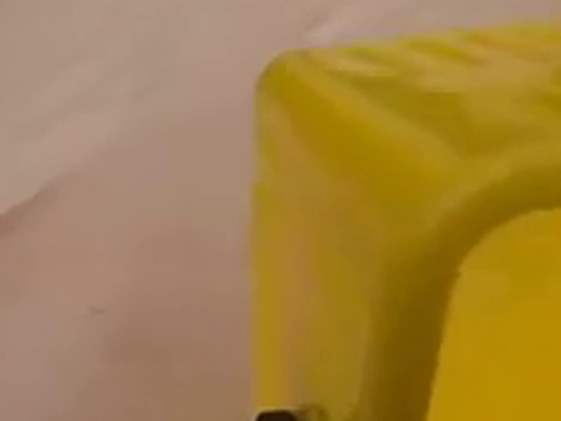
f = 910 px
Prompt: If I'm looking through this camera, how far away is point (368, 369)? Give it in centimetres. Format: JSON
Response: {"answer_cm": 6.5}

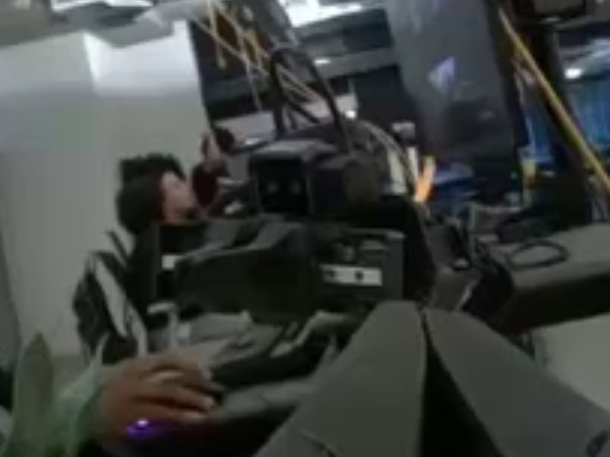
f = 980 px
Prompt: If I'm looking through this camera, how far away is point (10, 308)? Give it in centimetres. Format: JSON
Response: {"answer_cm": 528.0}

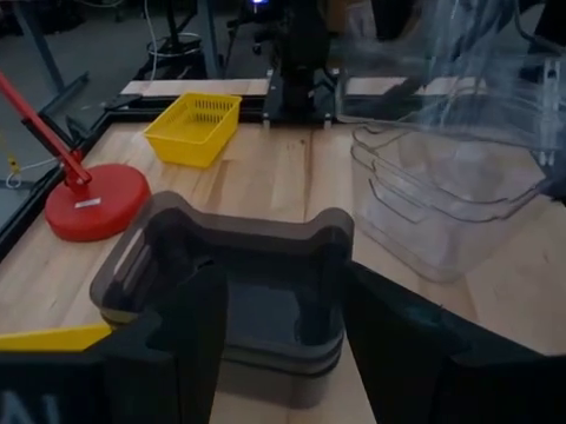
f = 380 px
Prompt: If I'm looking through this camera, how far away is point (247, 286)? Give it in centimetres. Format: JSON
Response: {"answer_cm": 42.4}

